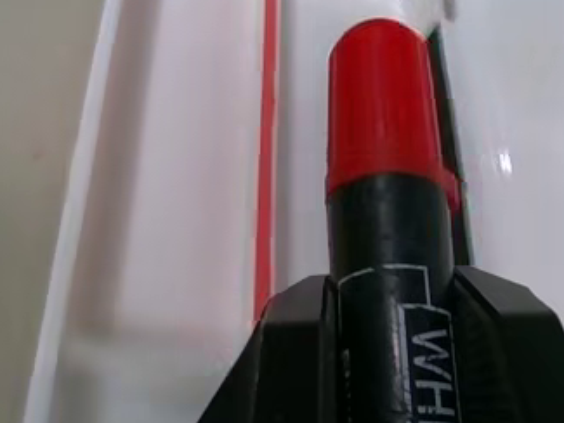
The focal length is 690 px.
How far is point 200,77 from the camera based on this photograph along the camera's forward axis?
0.561ft

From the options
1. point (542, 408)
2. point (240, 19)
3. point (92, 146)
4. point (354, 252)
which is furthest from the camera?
point (240, 19)

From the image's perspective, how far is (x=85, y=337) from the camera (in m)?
0.136

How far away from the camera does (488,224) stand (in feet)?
0.526

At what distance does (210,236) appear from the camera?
5.92 inches

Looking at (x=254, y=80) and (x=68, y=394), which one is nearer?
(x=68, y=394)

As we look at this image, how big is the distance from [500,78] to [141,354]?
4.51 inches

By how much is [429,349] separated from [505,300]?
11 mm

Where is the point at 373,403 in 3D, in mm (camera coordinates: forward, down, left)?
(78, 22, -11)

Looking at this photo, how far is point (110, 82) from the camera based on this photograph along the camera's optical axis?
16.1 centimetres

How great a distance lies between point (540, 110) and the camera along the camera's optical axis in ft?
0.550

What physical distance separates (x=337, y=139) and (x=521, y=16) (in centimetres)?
9.9

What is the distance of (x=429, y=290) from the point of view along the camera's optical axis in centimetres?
8.7

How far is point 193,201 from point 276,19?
6.1 cm

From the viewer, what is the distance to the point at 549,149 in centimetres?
16.2

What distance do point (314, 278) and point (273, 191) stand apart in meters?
0.063

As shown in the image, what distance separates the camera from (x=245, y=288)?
0.146 meters

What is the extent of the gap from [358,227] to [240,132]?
76 mm

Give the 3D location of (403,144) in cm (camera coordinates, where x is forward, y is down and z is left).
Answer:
(10.2, -1.0, -1.8)

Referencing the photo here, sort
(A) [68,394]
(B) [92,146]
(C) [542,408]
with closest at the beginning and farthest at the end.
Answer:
(C) [542,408] → (A) [68,394] → (B) [92,146]

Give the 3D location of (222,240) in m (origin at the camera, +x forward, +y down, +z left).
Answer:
(0.151, 0.006, 0.013)

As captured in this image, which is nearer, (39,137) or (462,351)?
(462,351)

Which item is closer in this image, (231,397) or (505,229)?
(231,397)
